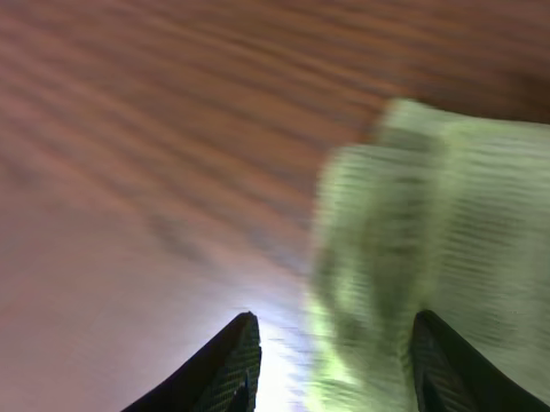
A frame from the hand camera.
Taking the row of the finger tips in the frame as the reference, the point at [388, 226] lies above it.
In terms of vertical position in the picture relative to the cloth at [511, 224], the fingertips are further down.
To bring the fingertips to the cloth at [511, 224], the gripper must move 61 mm right, 12 mm up and 40 mm forward.
